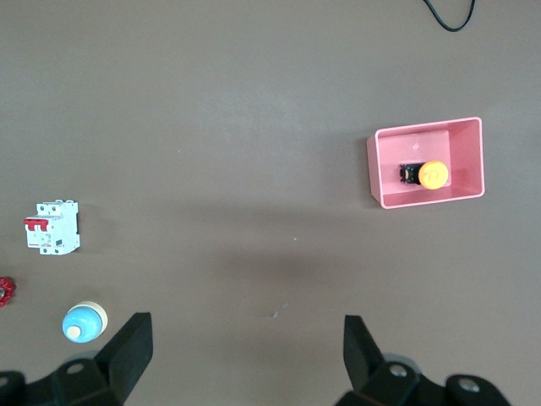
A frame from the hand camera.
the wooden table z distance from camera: not visible
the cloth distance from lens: not in the image
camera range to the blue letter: no blue letter in view
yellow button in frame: Y
